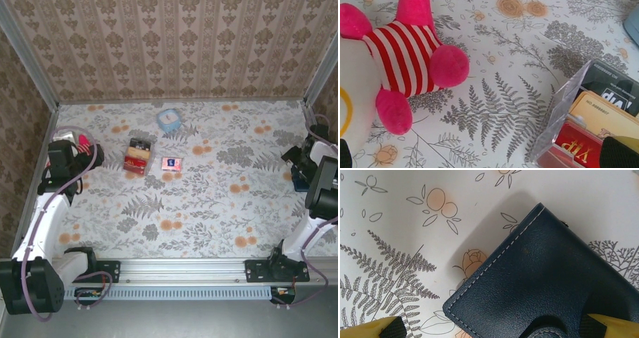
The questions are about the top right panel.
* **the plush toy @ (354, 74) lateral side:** Left.
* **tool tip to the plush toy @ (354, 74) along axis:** 10.8 cm.
